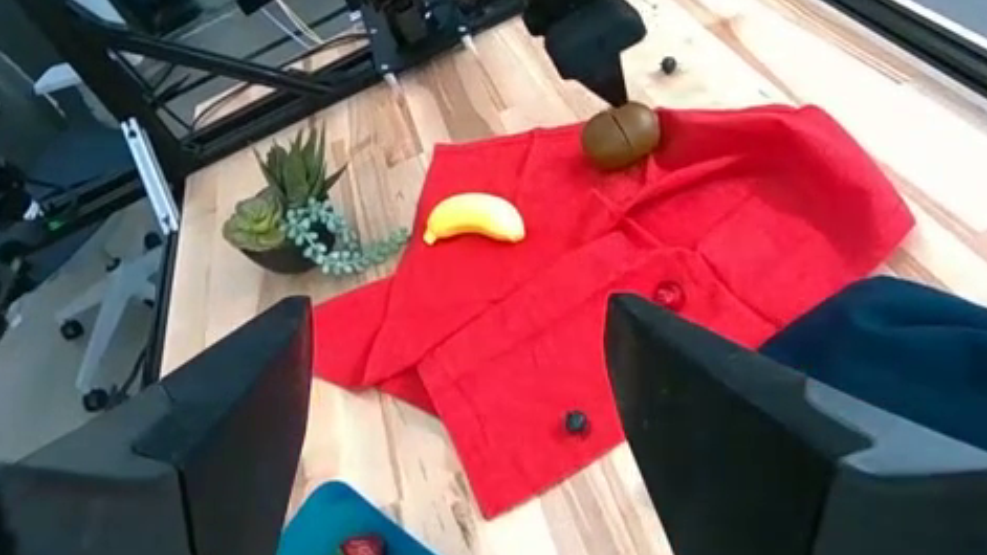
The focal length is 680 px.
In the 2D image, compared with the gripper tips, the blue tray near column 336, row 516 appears lower.
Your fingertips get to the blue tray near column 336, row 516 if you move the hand 5.4 cm left, 28.0 cm down and 23.6 cm forward.
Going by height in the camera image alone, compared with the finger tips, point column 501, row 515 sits lower.
